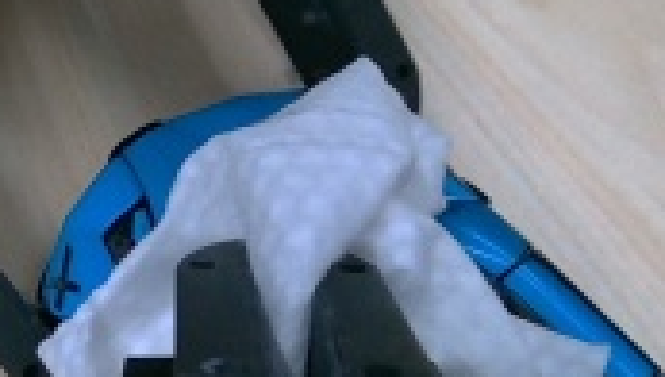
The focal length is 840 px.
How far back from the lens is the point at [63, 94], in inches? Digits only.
6.6
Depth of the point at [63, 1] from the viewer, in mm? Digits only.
180
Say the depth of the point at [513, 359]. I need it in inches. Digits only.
3.6
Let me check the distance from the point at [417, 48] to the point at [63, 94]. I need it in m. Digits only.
0.074
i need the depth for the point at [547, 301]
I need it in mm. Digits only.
127
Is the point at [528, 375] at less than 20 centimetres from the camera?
yep
